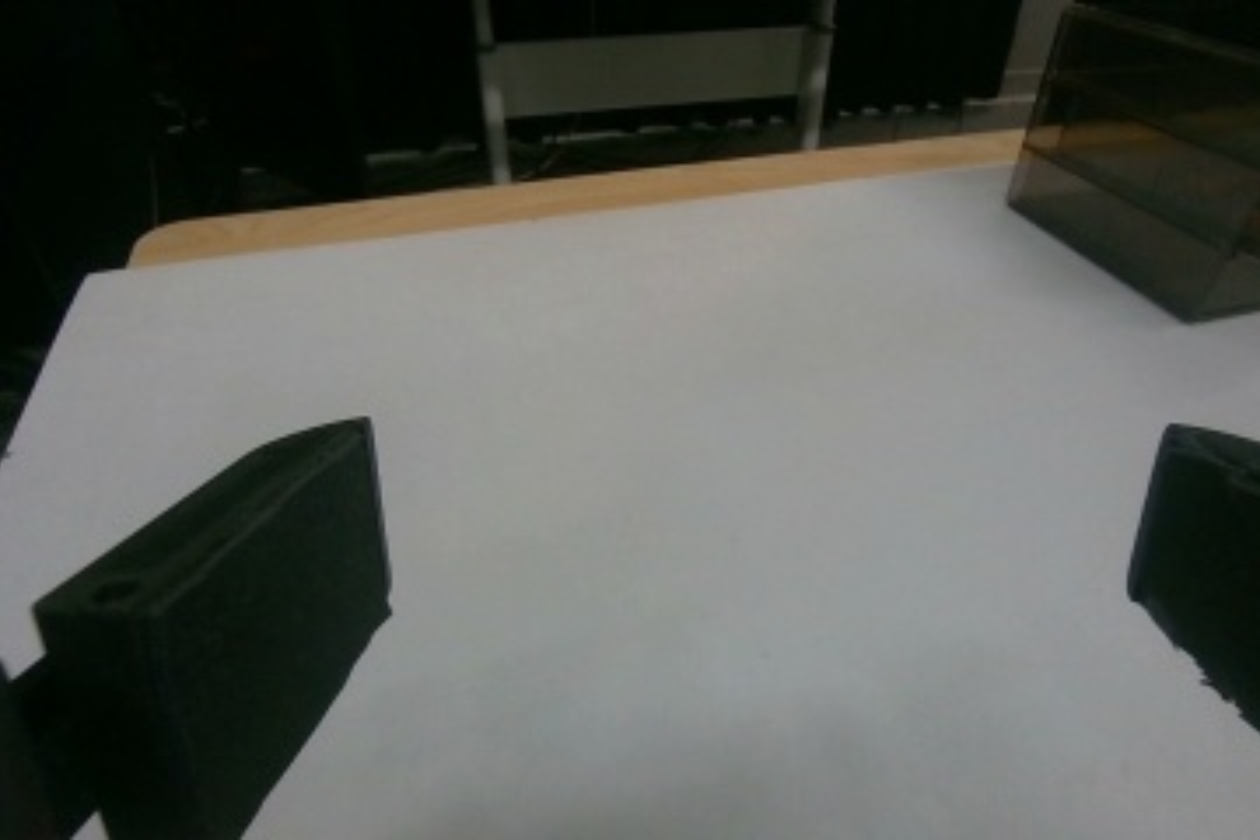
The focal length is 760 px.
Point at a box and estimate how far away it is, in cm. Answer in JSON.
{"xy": [1223, 166], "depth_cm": 30.8}
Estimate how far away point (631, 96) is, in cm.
172.3
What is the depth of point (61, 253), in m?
1.15
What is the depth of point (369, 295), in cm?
33.6
